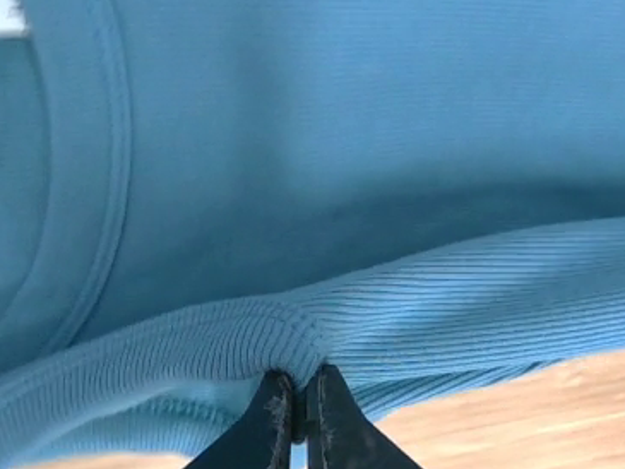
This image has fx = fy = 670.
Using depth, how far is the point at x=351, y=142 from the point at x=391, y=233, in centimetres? Roughly 3.0 centimetres.
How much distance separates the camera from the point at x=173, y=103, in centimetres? 17.6 centimetres, roughly.
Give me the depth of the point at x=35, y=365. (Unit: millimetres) I'd estimate 166 millimetres.
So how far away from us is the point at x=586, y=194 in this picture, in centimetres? It's roughly 21.1 centimetres from the lens.
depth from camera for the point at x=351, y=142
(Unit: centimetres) Roughly 19.0 centimetres from the viewpoint.
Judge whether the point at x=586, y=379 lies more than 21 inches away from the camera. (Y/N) N
